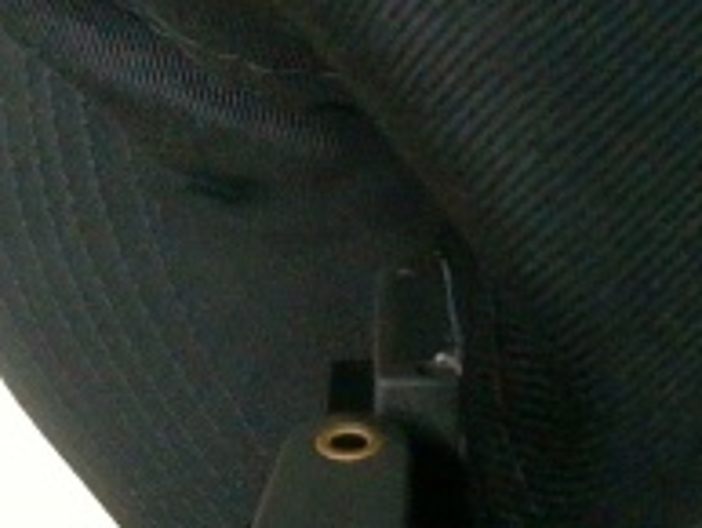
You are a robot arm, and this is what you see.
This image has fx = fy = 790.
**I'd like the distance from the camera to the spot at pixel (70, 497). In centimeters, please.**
36.2 centimeters

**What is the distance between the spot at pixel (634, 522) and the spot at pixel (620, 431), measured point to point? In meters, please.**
0.009 meters

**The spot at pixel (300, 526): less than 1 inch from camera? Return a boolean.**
False

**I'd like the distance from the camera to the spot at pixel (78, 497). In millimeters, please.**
362 millimeters

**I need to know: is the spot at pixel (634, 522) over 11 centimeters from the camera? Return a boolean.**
False

